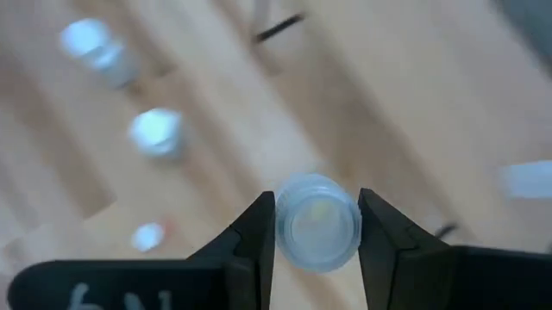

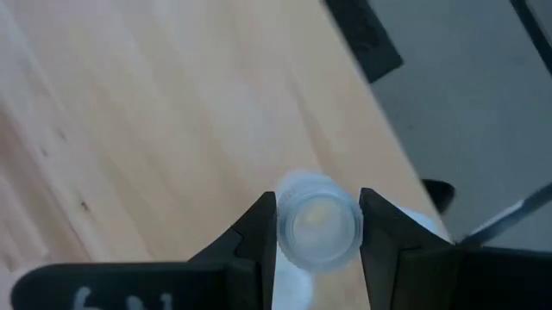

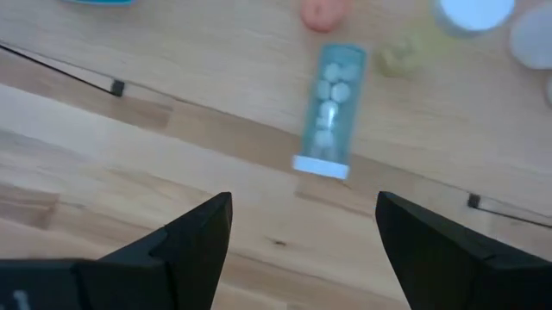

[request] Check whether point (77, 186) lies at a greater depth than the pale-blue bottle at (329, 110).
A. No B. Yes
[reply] B
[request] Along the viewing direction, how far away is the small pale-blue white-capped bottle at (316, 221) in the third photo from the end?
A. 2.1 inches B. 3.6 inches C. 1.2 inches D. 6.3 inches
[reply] B
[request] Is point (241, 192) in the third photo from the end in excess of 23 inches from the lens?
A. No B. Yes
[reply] A
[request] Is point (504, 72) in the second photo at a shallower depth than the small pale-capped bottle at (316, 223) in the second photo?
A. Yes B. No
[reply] B
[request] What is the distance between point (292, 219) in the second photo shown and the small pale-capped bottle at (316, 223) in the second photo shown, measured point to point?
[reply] 0.3 inches
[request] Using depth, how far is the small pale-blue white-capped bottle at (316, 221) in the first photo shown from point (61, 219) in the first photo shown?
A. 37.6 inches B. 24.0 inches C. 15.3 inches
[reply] C
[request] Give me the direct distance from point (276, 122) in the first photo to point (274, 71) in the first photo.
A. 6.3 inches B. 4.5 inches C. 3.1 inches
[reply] C
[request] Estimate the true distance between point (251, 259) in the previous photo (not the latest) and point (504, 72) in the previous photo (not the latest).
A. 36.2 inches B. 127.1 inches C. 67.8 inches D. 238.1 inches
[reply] C
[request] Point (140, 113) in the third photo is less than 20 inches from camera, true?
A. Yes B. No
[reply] A
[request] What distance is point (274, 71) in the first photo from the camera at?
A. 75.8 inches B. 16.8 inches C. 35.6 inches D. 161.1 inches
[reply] B
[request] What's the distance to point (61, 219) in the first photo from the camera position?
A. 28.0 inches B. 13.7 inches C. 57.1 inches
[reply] B
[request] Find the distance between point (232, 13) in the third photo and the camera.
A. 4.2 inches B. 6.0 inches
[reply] B
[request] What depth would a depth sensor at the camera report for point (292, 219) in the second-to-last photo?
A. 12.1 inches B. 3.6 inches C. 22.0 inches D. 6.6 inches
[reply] B
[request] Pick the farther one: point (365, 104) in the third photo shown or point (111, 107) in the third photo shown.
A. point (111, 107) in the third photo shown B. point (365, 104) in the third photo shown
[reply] A
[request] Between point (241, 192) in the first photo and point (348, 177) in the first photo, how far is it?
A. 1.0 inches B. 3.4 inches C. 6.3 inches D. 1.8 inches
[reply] C
